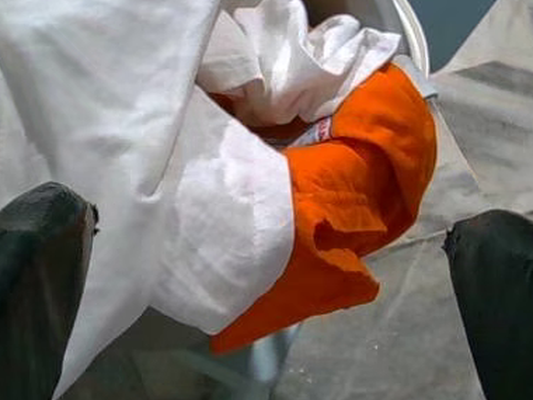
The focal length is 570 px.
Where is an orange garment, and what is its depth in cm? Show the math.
Pixel: (365, 191)
Opposite edges: (297, 321), (395, 64)
Span in the image = √((395 - 297)² + (321 - 64)²) = 275 px
Physical span ≈ 15.5 cm
Distance = focal length × physical span / span in the image = 570 × 15.5 / 275 = 32.1 cm
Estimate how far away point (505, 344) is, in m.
0.08
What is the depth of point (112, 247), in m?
0.25
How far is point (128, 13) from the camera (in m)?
0.27
